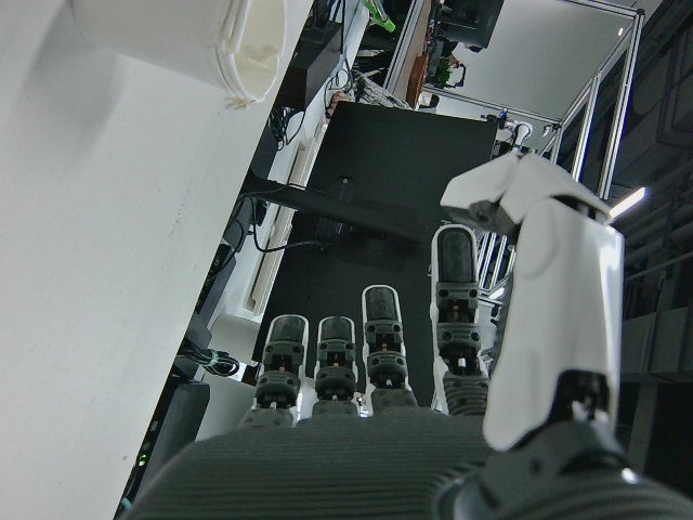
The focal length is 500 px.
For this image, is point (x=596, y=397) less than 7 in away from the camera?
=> yes
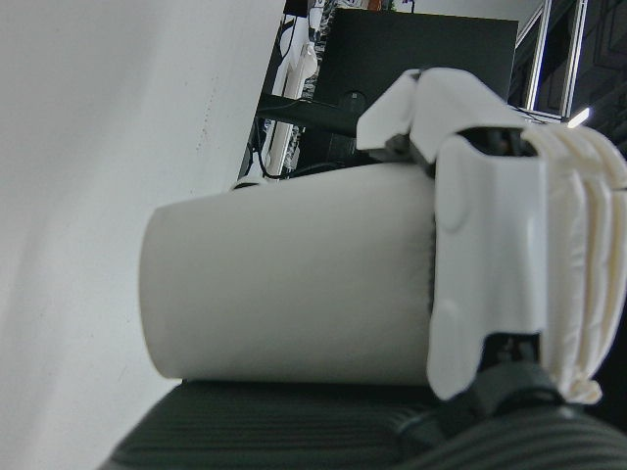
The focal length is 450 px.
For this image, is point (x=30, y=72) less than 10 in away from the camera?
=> yes
